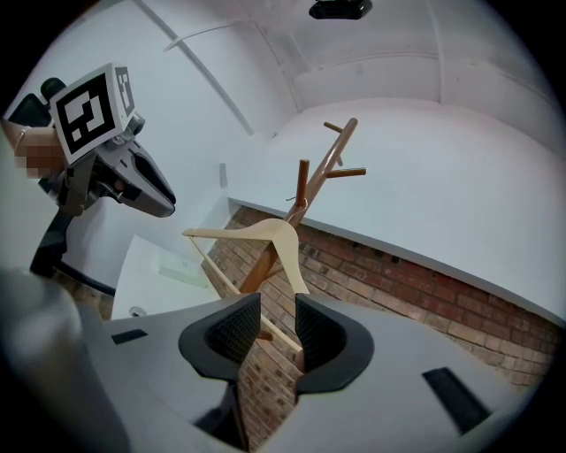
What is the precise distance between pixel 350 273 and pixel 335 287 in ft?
0.286

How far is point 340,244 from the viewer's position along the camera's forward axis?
61.4 centimetres

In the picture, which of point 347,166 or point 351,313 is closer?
point 351,313

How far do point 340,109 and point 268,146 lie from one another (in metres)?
0.864

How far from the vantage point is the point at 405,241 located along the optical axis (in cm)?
36.1

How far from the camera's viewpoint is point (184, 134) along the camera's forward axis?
0.781m

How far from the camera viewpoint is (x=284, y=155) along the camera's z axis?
3.402ft

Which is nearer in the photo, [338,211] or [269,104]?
[338,211]

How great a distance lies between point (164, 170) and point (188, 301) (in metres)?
0.939

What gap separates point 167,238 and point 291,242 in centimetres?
117.3

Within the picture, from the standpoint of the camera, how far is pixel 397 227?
39.4cm

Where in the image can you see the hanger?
(264, 233)

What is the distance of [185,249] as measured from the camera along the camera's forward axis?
1.022 m

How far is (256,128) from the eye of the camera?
1174mm

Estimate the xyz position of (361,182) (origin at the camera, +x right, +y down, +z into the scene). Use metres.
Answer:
(0.372, -0.205, 0.561)

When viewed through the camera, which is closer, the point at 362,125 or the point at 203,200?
the point at 362,125

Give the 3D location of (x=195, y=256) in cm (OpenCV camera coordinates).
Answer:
(-79.9, 27.6, 109.4)

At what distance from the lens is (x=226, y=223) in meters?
1.230
